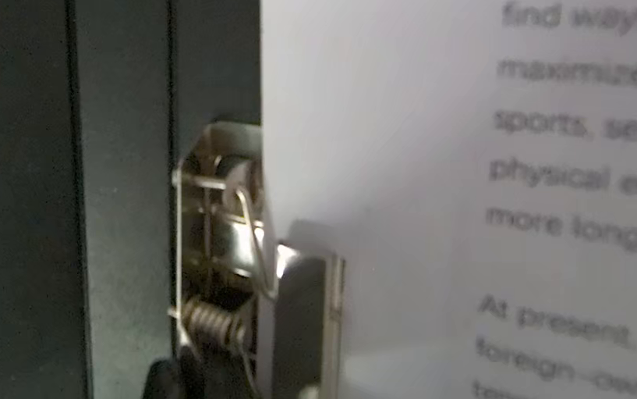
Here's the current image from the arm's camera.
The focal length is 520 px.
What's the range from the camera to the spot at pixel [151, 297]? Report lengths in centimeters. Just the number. 10.6
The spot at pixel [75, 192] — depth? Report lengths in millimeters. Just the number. 103
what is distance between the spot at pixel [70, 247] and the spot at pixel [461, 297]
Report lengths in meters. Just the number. 0.077
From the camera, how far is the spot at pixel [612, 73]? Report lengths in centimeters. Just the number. 7.3
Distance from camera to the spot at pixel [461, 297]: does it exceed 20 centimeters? No.
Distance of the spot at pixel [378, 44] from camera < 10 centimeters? Yes.
